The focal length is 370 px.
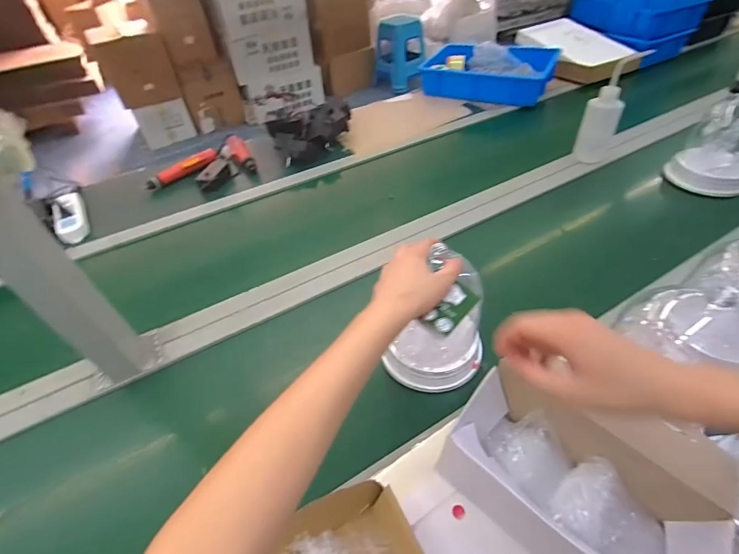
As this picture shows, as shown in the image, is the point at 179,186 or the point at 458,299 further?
the point at 179,186

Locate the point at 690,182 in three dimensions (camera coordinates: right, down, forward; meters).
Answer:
(0.725, -0.214, 0.833)

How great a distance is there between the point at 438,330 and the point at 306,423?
0.195 meters

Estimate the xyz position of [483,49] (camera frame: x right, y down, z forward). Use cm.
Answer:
(40.3, -80.1, 130.2)

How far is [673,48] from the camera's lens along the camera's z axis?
1.306 m

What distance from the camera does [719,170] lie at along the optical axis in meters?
0.784

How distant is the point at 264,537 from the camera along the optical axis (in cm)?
21.3

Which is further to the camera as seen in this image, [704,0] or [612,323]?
[704,0]

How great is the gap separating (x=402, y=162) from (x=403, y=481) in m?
0.926

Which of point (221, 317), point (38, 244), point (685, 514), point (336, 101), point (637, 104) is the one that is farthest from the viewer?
point (637, 104)

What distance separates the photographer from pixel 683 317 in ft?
1.305

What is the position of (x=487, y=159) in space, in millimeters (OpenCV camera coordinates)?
(345, -345, 1085)

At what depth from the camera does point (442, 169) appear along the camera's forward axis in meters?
1.131

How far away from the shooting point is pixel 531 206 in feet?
3.733

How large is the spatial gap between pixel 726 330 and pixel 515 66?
3.536 feet

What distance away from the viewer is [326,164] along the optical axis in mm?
1005

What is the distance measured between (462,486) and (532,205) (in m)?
0.926

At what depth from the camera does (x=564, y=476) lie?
0.396 metres

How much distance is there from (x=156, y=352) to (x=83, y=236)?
0.440 metres

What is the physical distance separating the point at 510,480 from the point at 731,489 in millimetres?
208

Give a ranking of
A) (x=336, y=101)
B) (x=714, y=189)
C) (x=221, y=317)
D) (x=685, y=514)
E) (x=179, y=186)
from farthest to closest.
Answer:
(x=336, y=101)
(x=179, y=186)
(x=714, y=189)
(x=221, y=317)
(x=685, y=514)

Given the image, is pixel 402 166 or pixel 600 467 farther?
pixel 402 166

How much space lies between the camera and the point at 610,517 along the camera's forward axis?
0.358m
